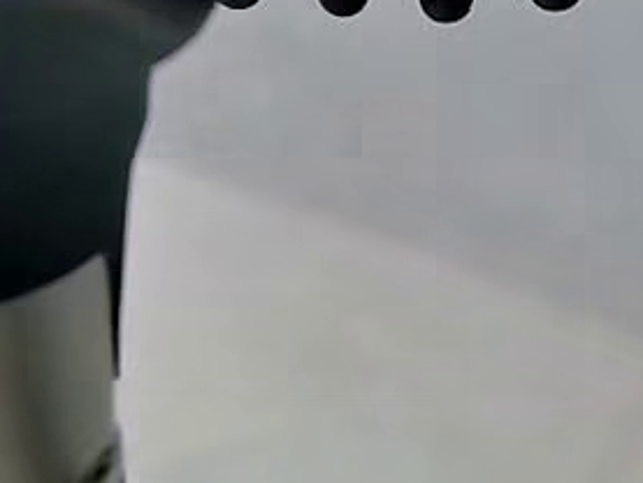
(1) What's the distance from my viewpoint to the point at (604, 140)?
Solution: ~44.1 inches.
(2) Which has the larger depth value, the point at (263, 379) or the point at (597, 263)?
Solution: The point at (597, 263).
(3) I need to know if the point at (10, 305) is closer than 12 inches to the camera. Answer yes or no.
Solution: Yes.
